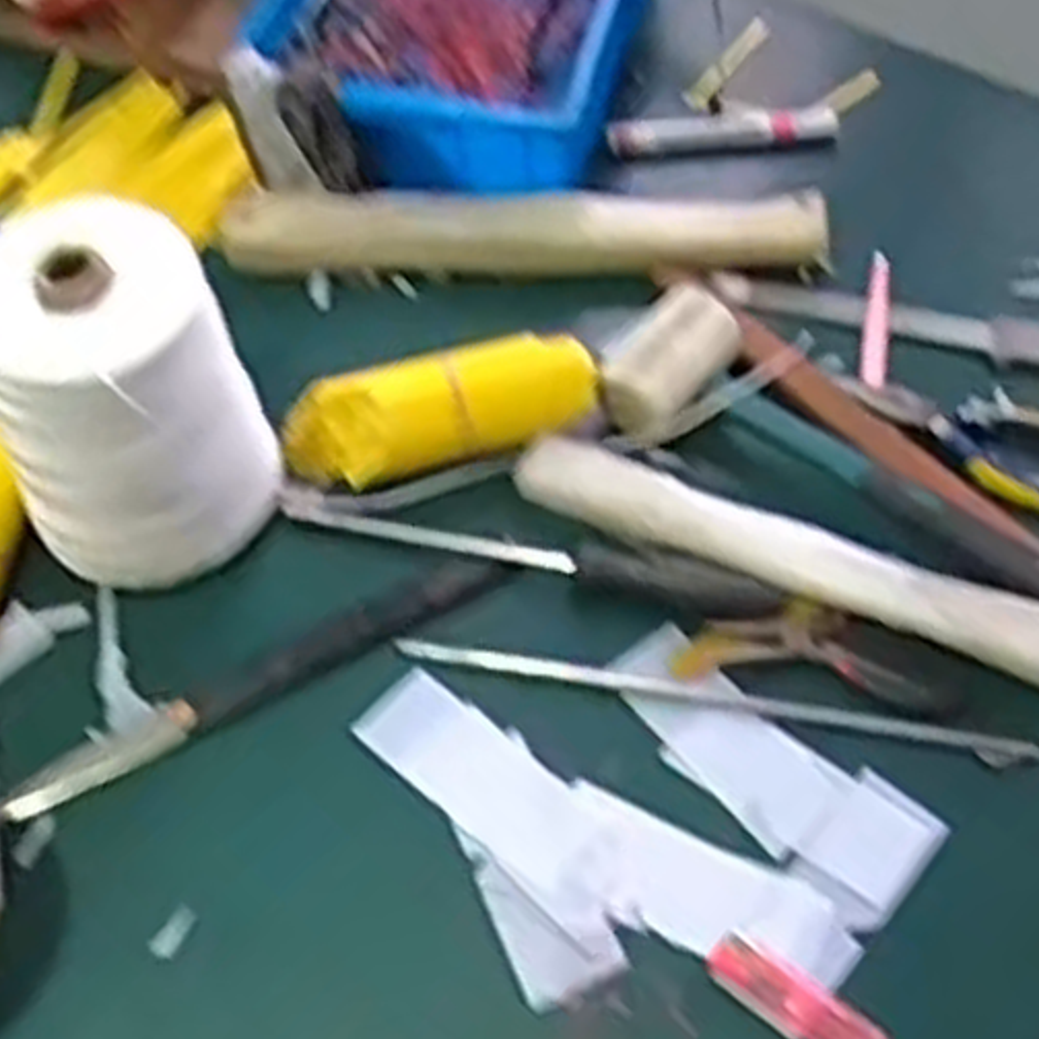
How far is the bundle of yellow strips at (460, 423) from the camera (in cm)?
81.6
